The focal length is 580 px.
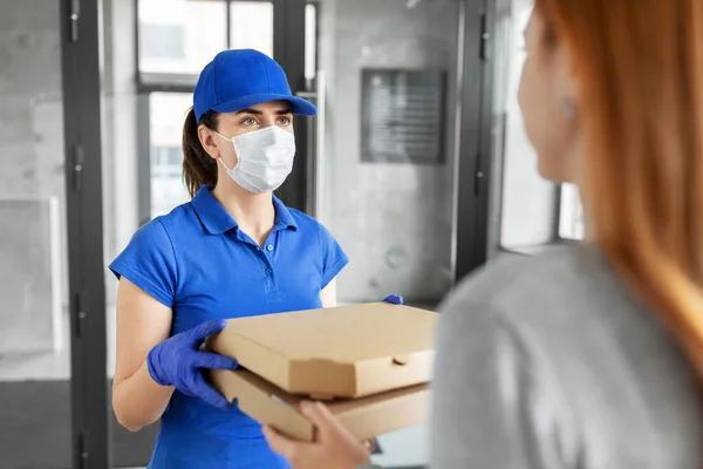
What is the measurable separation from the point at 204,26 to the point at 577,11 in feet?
6.50

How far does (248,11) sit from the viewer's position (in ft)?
7.02

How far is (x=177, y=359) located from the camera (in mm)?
845

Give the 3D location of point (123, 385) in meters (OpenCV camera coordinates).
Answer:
(-0.44, 0.29, 1.11)

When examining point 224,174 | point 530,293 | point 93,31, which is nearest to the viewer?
point 530,293

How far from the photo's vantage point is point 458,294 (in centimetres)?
43

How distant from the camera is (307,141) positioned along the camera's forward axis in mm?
2193

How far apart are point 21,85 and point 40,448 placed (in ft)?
4.48

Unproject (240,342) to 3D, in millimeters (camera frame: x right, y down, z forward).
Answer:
(-146, 143, 766)

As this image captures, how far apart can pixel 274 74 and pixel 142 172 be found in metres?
1.11

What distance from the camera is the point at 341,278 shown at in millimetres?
2363

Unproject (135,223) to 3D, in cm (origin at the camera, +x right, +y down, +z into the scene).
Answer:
(-82, -4, 220)

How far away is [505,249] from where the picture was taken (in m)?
2.52

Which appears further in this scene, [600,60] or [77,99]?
[77,99]

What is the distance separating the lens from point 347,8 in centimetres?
222

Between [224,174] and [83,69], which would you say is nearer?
[224,174]

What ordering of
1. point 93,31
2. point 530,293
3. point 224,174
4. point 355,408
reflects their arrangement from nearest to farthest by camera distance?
point 530,293
point 355,408
point 224,174
point 93,31

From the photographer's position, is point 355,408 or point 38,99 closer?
point 355,408

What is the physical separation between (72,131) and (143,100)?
27 cm

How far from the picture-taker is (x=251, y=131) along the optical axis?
1.30 metres

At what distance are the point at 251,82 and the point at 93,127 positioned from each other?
3.69 feet

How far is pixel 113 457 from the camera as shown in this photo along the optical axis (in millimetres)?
2264

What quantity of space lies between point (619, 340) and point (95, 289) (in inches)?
81.2
